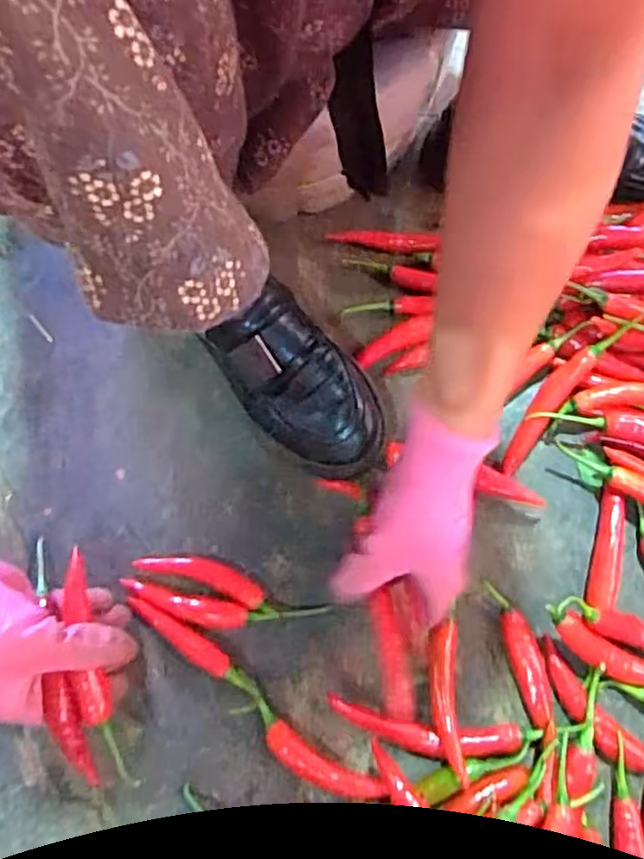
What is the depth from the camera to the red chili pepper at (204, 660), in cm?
47.2
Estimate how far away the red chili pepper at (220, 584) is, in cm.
48.5
